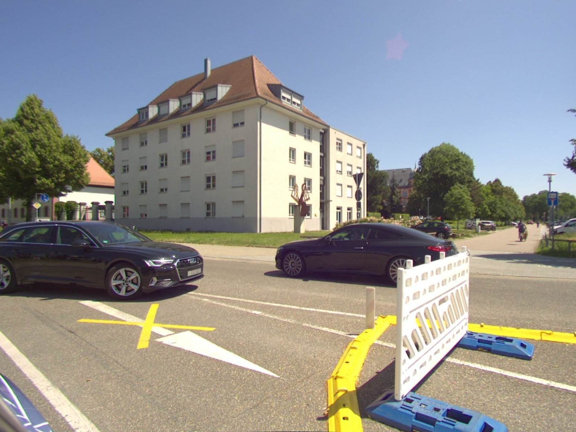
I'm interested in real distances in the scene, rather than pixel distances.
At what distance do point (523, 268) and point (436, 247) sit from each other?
1.60 meters

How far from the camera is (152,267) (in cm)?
635

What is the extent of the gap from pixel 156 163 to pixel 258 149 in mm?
14739

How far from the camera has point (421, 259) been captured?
7.60 metres

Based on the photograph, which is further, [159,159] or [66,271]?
[159,159]

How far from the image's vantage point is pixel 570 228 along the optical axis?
31.6m

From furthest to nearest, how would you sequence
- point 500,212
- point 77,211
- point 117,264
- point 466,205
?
point 500,212 > point 77,211 > point 466,205 > point 117,264

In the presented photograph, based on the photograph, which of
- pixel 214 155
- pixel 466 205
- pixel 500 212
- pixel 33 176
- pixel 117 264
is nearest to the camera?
pixel 117 264

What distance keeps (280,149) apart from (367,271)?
26.8 meters

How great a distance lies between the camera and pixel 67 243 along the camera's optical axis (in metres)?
7.08

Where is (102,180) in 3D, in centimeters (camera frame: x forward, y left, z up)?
(6164, 3146, 591)

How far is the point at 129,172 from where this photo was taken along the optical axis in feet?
142

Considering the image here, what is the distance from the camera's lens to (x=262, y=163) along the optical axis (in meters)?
31.7

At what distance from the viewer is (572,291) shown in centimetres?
717

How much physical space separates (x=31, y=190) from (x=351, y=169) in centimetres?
3375

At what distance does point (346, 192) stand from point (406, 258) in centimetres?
3789

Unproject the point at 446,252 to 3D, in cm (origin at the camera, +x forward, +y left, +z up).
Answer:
(731, -326, -74)

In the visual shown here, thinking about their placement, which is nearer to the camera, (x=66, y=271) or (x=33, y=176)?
(x=66, y=271)

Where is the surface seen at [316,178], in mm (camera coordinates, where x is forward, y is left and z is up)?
(39259, -3176, 3985)

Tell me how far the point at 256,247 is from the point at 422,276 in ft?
41.7

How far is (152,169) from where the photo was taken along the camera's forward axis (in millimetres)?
40698

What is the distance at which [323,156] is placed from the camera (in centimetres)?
4174
